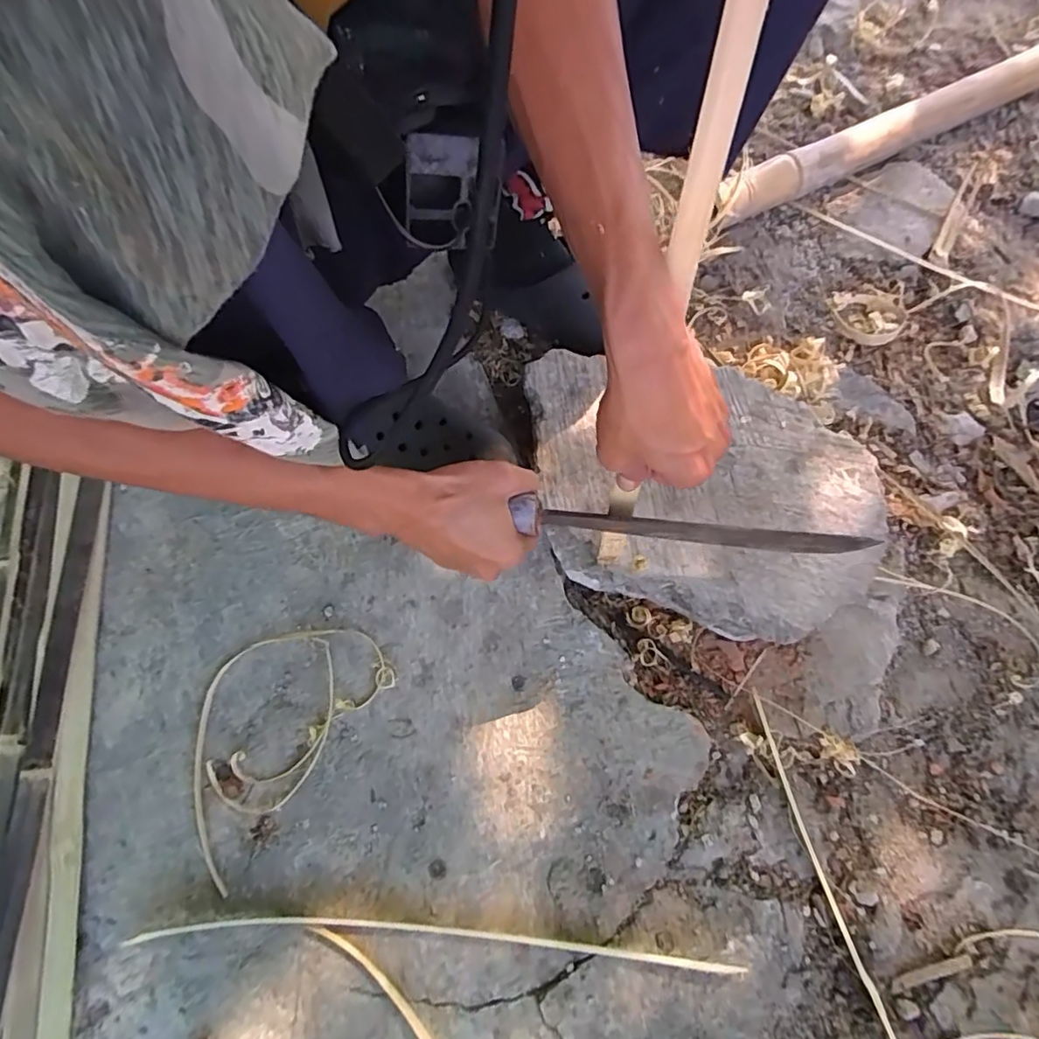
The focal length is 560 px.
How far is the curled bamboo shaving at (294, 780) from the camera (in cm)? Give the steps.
Endpoints: (375, 642), (203, 860)
True span ~ 25.6 cm
Span in the image = sqrt((375 - 203)**2 + (860 - 642)**2) = 278 px
Distance from the camera = focal length * true span / span in the image = 560 * 25.6 / 278 = 51.6 cm
